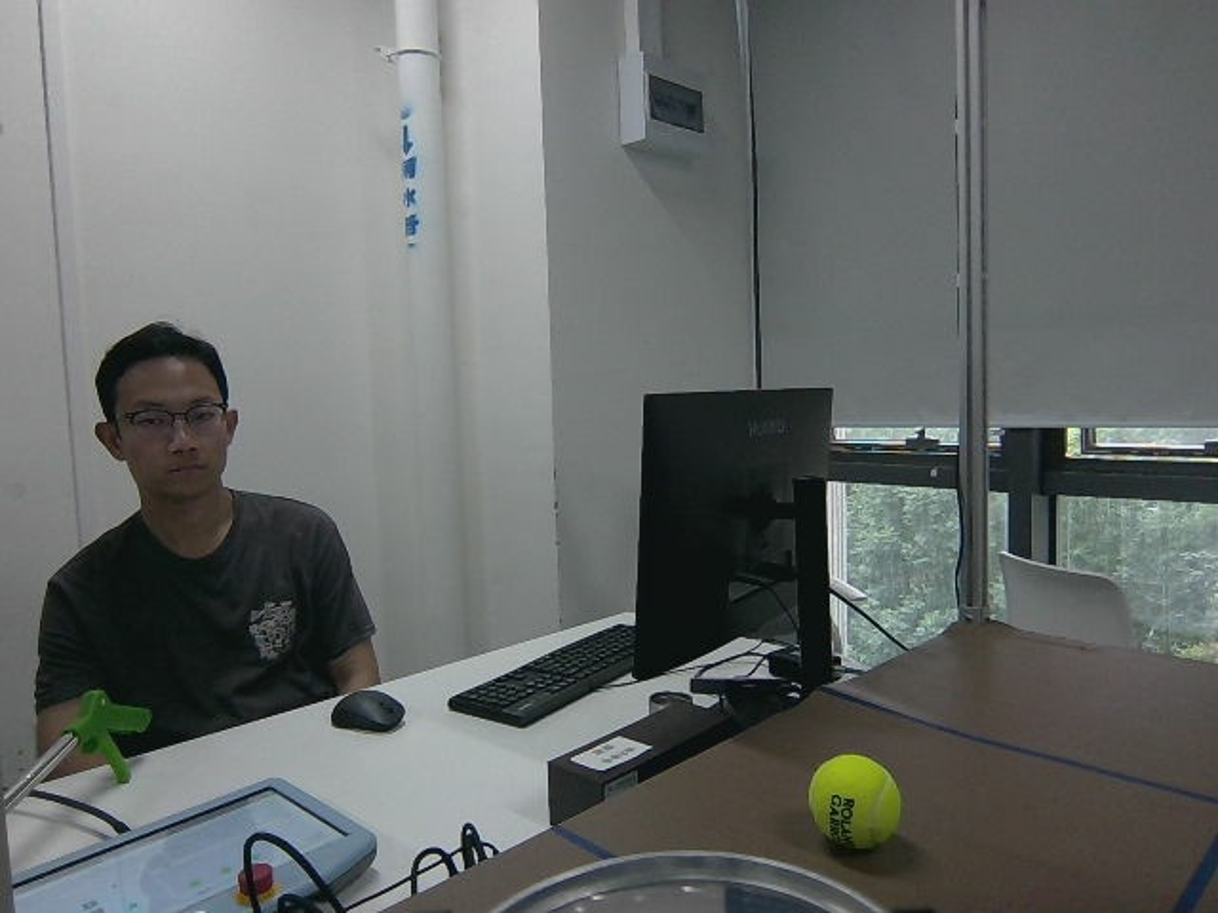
(1) How wide must the gripper open to fit around the ball? Tell me briefly.
Solution: roughly 2.6 inches
